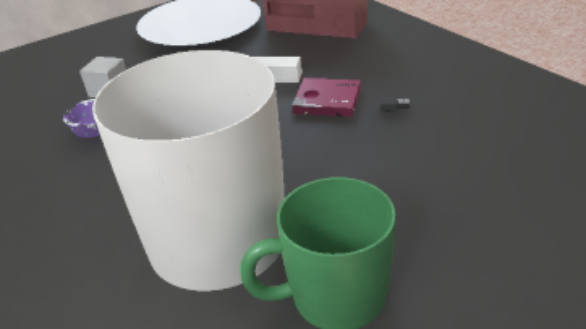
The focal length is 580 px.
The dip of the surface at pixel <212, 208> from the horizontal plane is 88 degrees.
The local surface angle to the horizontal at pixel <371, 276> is 88 degrees.
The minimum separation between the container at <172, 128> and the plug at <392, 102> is 6.8 inches.
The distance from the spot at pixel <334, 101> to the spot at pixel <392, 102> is 2.3 inches.
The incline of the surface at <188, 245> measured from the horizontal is 87 degrees.
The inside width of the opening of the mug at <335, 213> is 2.8 inches.
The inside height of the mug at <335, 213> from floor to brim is 2.8 inches.
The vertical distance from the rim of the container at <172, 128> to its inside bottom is 5.1 inches.
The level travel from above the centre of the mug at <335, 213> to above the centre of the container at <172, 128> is 4.5 inches.
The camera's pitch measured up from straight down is 54 degrees.
